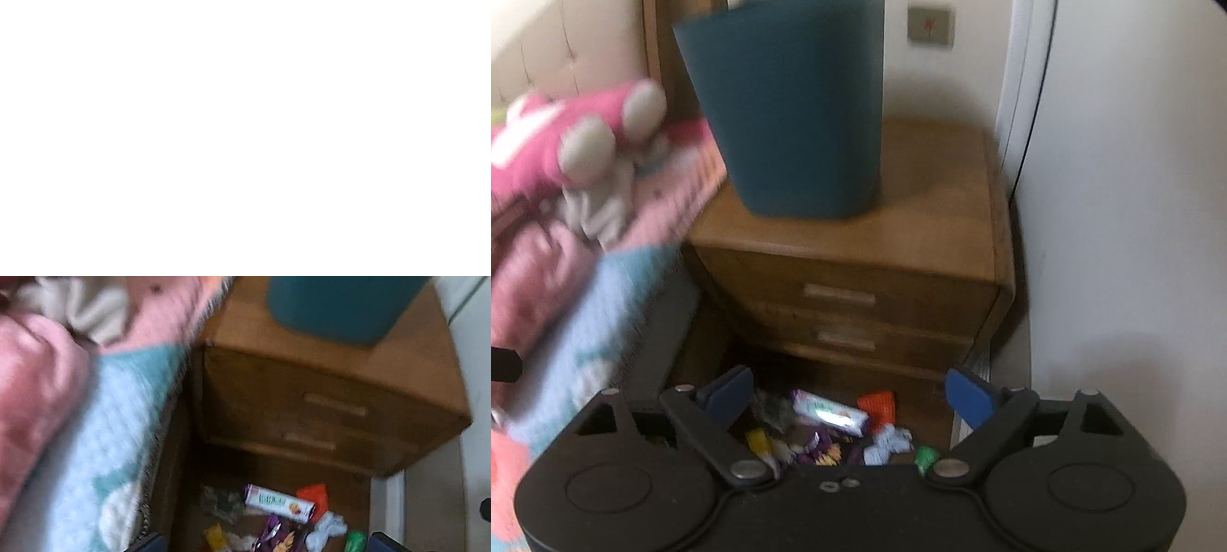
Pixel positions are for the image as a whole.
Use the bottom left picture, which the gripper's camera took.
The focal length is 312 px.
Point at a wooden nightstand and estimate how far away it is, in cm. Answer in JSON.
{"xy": [312, 399], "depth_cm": 50.7}
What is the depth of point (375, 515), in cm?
86.3
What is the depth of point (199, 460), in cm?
81.3
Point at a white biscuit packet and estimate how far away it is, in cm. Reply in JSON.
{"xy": [279, 502], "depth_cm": 77.0}
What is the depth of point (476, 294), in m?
0.531
